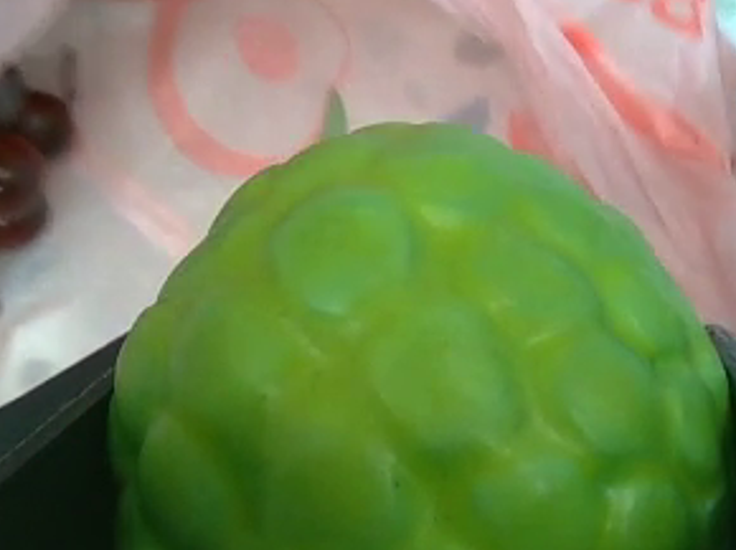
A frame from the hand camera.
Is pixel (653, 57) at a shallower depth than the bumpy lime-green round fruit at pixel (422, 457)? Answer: No
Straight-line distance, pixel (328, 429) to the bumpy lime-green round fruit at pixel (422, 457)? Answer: About 9 millimetres, straight-line.
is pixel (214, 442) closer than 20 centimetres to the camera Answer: Yes
